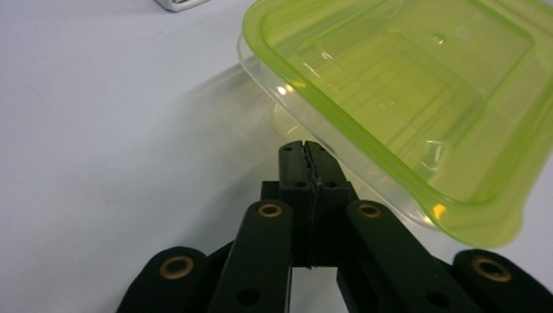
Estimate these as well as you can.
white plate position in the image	White plate not visible
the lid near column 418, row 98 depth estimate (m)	0.165
